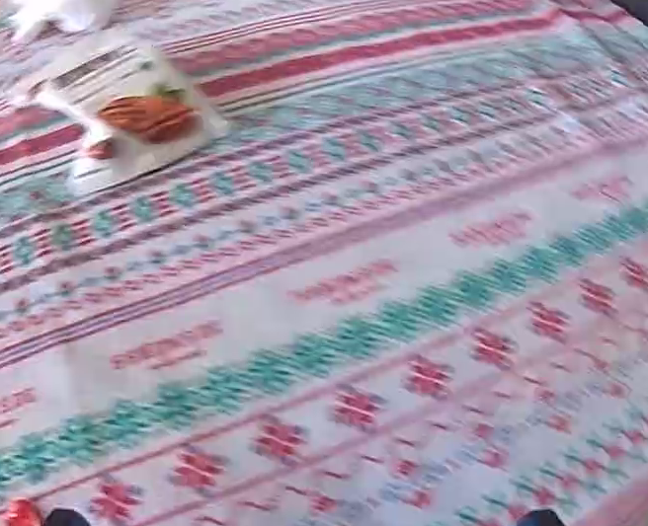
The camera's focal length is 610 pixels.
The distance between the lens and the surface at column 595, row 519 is 17.6 centimeters.
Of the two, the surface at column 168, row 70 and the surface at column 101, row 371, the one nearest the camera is the surface at column 101, row 371.
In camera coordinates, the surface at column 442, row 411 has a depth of 19.9 centimeters.
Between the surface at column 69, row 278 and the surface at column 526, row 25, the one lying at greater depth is the surface at column 526, row 25.
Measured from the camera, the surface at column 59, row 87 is 24.9 centimeters away.
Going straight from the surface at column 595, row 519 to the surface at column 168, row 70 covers 25.1 centimeters.
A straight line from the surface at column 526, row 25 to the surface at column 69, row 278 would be 31.6 centimeters long.
